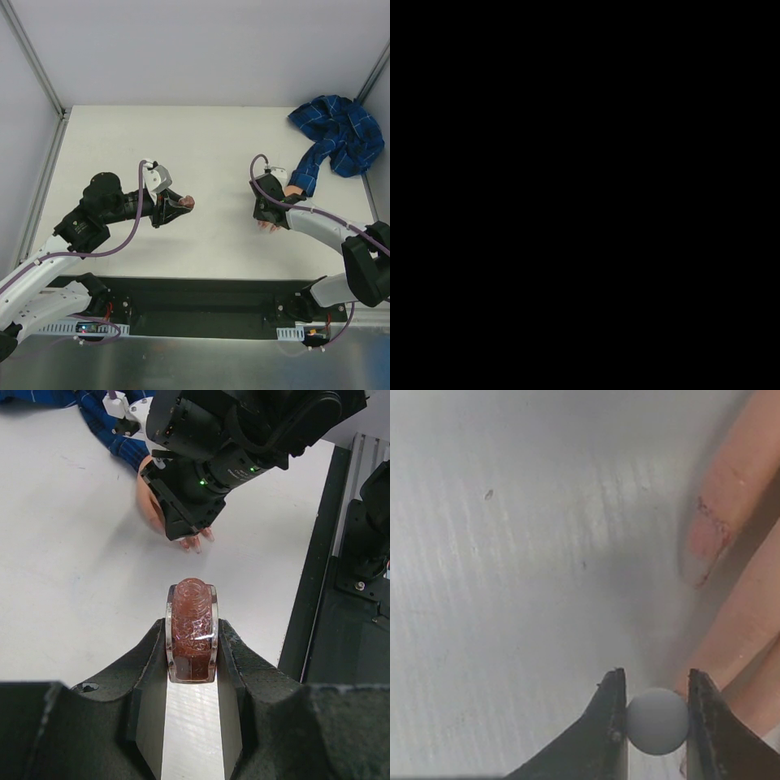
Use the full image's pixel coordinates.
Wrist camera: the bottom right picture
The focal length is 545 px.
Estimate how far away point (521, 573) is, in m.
0.172
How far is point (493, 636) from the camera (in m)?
0.177
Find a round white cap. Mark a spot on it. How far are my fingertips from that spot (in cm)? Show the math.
Where the fingertips would meet: pixel (661, 684), depth: about 14.9 cm
Round white cap: pixel (657, 720), depth: about 12.8 cm
Forward = object depth - fingertip depth = 12.8 - 14.9 = -2.1 cm
Right of the fingertips: about 0.0 cm
Down from the fingertips: about 0.6 cm
Distance = sqrt(forward^2 + right^2 + down^2) = sqrt((-2.1)^2 + 0.0^2 + 0.6^2) = 2.2 cm
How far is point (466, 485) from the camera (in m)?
0.166
